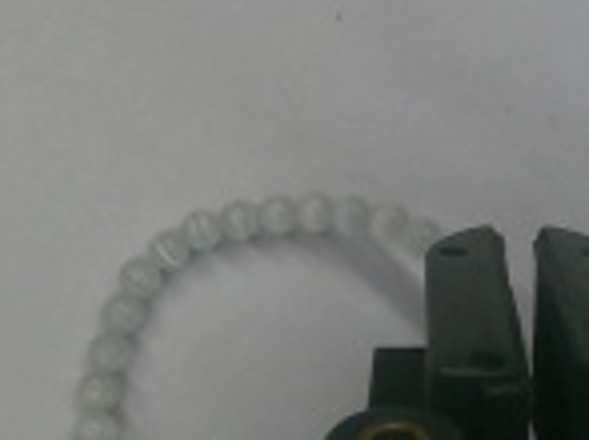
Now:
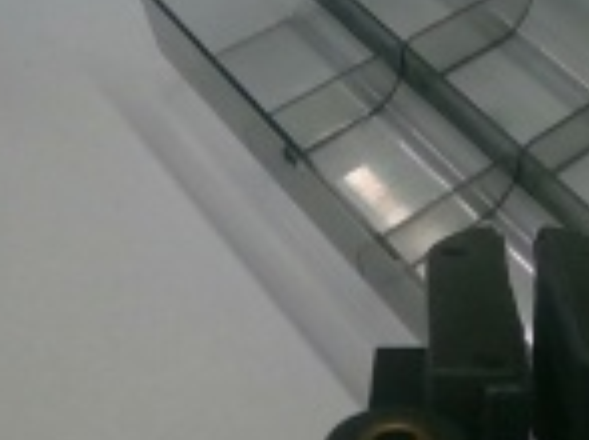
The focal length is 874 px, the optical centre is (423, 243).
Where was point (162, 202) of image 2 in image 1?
out of view
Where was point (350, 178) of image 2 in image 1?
out of view
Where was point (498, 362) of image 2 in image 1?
on the gripper
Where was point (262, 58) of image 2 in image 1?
out of view
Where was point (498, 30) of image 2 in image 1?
out of view
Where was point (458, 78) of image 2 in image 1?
out of view
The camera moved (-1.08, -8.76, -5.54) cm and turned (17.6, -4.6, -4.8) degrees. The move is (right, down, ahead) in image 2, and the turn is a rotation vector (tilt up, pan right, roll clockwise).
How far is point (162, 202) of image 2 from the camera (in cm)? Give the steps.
Match in image 1: out of view, so can't triangulate
Estimated depth ≈ 28.4 cm
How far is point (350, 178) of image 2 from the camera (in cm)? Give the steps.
Match in image 1: out of view, so can't triangulate
Estimated depth ≈ 28.8 cm
